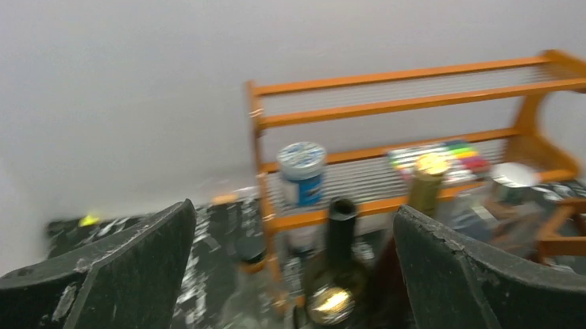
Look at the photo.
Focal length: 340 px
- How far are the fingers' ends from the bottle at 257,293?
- 0.206m
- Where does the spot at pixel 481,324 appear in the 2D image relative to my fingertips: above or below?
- below
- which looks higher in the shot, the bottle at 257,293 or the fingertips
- the fingertips
